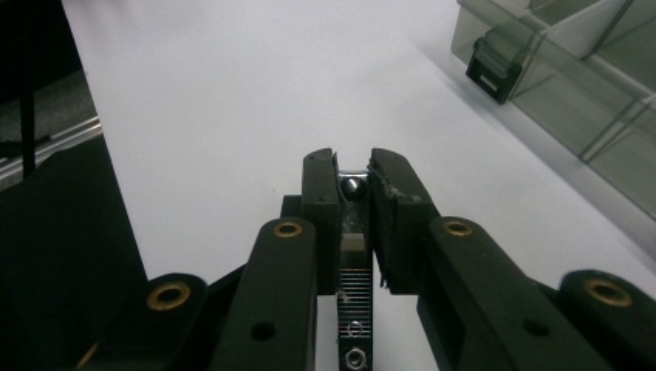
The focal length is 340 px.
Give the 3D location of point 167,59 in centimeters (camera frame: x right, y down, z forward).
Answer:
(-10.6, -8.5, 22.2)

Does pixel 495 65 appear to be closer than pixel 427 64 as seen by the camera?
Yes

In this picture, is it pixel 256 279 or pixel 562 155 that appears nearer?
pixel 256 279

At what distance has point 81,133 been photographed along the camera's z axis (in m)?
1.047

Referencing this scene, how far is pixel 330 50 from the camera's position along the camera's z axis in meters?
0.211

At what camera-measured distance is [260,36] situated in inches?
8.83

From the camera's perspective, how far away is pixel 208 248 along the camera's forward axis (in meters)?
0.155

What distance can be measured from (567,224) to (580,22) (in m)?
0.094

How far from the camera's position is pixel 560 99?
14.8 cm

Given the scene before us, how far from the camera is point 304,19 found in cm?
22.9

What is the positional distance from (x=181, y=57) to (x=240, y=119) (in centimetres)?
7.4

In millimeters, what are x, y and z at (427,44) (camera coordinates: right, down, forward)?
(62, -87, 204)

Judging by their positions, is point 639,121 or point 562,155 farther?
point 562,155

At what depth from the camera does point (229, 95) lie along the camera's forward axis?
0.201 metres

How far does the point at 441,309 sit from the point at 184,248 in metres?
0.125

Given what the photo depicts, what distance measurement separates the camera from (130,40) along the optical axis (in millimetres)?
236

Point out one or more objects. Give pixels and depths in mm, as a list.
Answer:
- latch [495,65]: 164 mm

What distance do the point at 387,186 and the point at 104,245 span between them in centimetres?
25.0
